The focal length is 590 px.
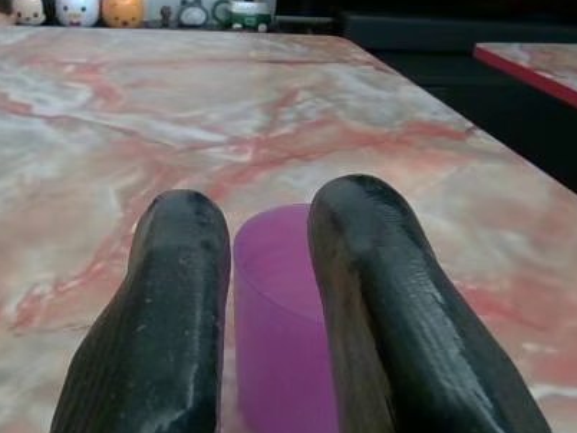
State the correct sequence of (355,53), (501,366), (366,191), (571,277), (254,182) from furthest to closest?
(355,53) > (254,182) > (571,277) > (366,191) > (501,366)

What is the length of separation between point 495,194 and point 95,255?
314 mm

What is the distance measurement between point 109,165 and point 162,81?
0.695ft

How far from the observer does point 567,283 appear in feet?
1.24

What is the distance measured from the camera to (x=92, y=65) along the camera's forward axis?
63.3 centimetres

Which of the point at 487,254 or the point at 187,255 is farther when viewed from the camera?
the point at 487,254

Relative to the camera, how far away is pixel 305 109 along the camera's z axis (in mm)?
589

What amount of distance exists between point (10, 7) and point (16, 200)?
3.395 ft

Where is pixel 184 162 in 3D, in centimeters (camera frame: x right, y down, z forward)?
(-8.2, -4.3, 45.2)

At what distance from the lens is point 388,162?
0.50 metres

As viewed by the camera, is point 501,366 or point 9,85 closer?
point 501,366

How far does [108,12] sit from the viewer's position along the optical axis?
132.7cm

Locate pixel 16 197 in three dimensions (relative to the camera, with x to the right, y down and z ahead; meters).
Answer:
(-0.183, -0.013, 0.375)

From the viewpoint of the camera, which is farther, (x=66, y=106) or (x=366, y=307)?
(x=66, y=106)

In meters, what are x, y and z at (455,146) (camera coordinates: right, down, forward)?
(0.153, -0.065, 0.550)

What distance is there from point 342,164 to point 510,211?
13.2cm

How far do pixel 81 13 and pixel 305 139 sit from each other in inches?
39.52

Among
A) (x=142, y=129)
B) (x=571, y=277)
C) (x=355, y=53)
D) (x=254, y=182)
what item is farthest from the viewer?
(x=355, y=53)

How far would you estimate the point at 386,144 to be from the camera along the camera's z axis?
0.54 metres

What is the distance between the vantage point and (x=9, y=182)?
391 millimetres

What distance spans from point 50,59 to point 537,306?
1.820 feet

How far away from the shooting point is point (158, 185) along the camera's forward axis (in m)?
0.41

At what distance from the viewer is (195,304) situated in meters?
0.07
